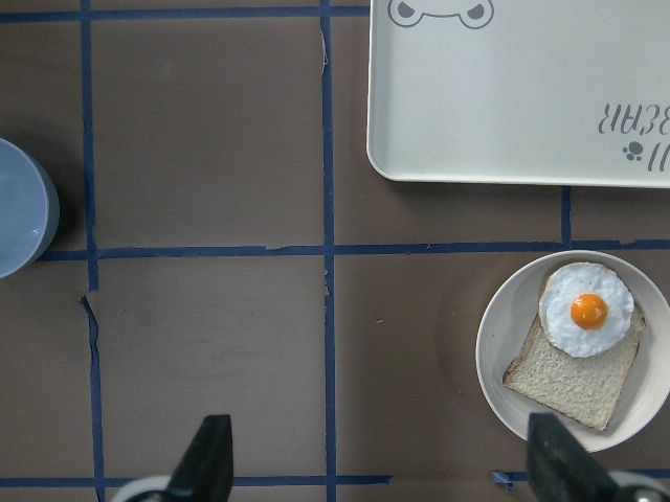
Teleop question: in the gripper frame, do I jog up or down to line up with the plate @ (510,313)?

The gripper should go down.

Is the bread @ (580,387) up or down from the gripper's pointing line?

Move the gripper down.

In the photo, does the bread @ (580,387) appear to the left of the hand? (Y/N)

N

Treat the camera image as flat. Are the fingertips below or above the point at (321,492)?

In the camera image, the fingertips are above the point at (321,492).

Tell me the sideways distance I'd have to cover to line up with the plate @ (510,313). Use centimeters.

Best guess: 16.2 centimeters to the right.

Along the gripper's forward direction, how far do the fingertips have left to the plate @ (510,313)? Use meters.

0.327 meters in the pointing direction.

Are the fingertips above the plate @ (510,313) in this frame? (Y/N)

N.

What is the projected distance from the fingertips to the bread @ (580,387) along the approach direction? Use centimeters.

Roughly 30.8 centimeters ahead of the tips.

